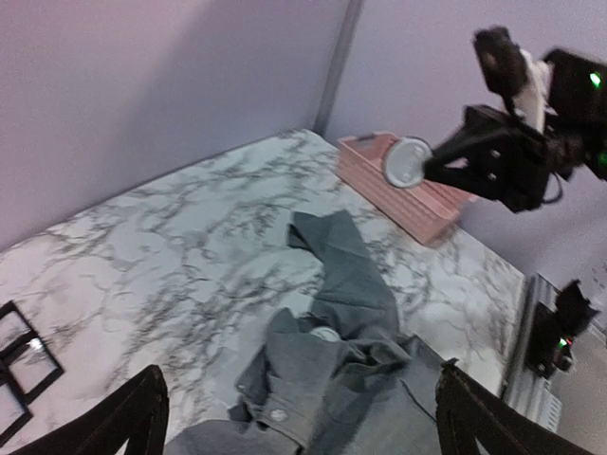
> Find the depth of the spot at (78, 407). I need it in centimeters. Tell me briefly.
The depth is 26.6 cm.
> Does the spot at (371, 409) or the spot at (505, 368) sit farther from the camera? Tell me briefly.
The spot at (505, 368) is further away.
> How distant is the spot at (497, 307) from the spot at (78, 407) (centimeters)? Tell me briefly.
Roughly 69.1 cm.
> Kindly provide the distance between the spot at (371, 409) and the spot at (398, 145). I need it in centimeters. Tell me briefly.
I'd say 28.8 cm.
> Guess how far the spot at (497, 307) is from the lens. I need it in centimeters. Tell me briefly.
Somewhere near 53.5 cm.
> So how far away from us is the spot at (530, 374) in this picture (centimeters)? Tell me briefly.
It's roughly 44.3 cm from the lens.
